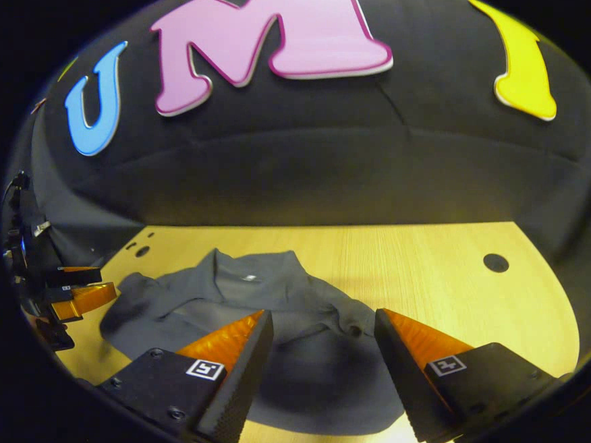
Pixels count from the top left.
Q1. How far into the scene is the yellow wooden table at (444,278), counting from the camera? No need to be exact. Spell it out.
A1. Twenty-six centimetres

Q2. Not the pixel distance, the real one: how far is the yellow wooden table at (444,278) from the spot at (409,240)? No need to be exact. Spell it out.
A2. Eleven centimetres

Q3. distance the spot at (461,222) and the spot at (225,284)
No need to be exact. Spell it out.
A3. Forty-eight centimetres

